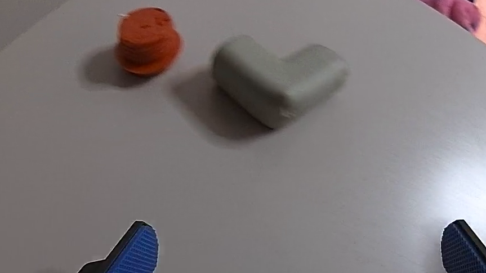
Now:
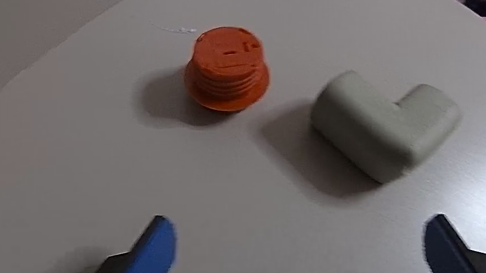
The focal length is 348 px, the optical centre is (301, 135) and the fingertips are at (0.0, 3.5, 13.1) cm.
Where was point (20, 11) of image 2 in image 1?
out of view
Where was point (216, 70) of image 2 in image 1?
[133, 40]
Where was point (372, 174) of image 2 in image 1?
[263, 120]
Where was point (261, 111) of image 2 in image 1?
[175, 73]
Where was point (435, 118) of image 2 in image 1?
[316, 69]
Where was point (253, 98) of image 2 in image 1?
[167, 62]
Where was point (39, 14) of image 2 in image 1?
[6, 8]
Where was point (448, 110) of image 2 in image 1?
[333, 64]
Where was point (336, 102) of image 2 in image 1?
[225, 59]
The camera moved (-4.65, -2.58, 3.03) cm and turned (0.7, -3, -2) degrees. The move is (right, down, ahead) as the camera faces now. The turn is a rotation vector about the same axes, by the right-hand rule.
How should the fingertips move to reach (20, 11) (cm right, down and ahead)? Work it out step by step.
In image 1: out of view, so can't triangulate
Depth ≈ 13.8 cm
Right of the camera ≈ -15.9 cm
Down from the camera ≈ -7.0 cm
Offset = (right, down, depth) - fingertips = (-15.9, -7.0, 13.8) - (0.0, 3.5, 13.1) = (-15.9, -10.5, 0.7) cm
Would closing now pinch that exact spot? no
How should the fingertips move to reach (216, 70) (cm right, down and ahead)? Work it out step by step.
In image 1: (133, 40)
Lens distortion: too large to triangulate
Depth ≈ 15.3 cm
Right of the camera ≈ -3.9 cm
Down from the camera ≈ -3.0 cm
Offset = (right, down, depth) - fingertips = (-3.9, -3.0, 15.3) - (0.0, 3.5, 13.1) = (-3.9, -6.5, 2.2) cm
Would closing now pinch that exact spot? no
